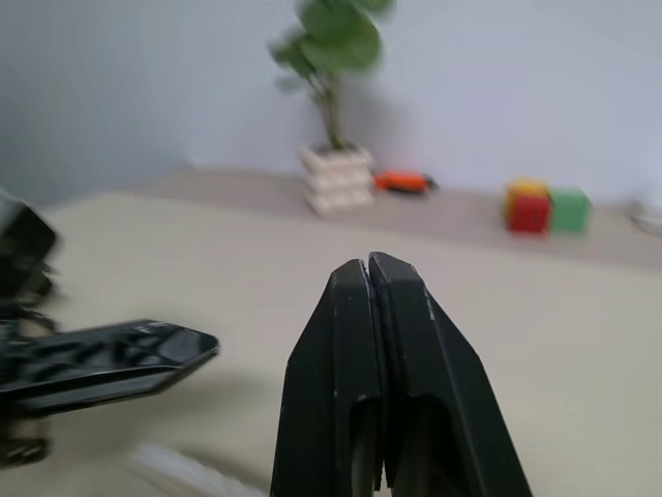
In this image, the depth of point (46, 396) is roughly 14.2 cm.
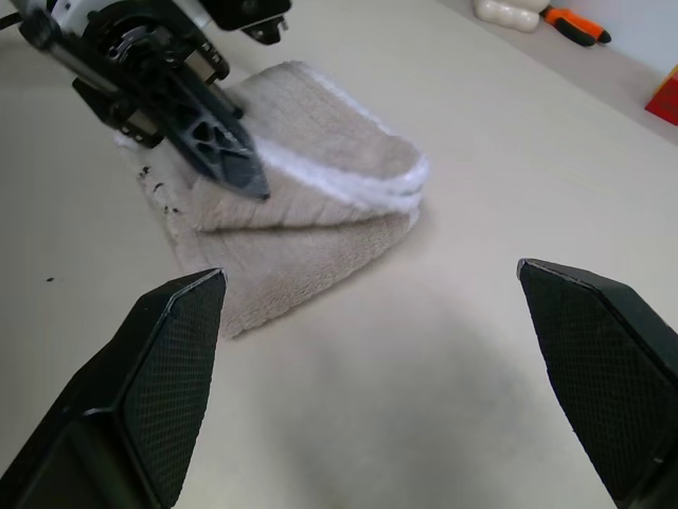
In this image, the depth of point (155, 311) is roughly 7.1 cm.
